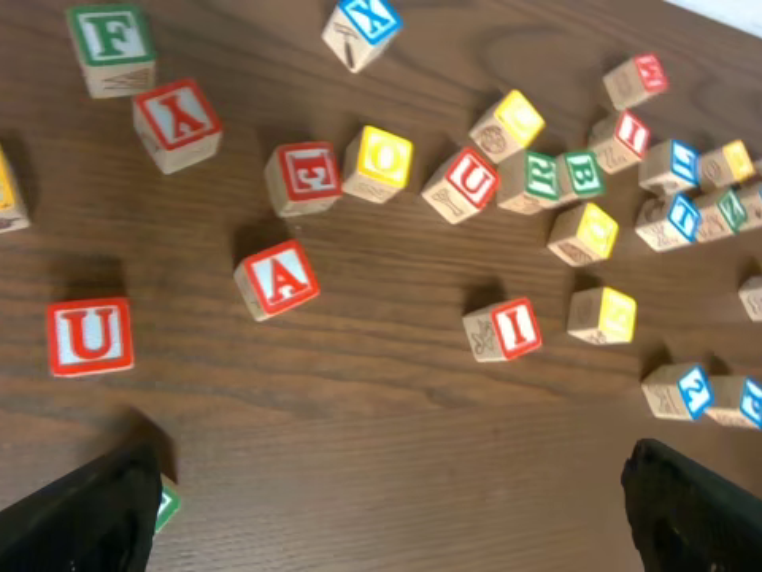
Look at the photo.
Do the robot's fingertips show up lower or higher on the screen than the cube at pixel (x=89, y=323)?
Lower
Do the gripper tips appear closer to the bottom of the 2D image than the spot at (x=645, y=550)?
No
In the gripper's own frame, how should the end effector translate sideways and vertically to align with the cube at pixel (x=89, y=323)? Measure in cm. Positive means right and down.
(-12.3, 3.5)
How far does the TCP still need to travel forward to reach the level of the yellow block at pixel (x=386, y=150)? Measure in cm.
21.8
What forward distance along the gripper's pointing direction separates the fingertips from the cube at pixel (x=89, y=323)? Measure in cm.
11.2
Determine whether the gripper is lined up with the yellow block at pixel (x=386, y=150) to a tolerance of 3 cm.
Yes
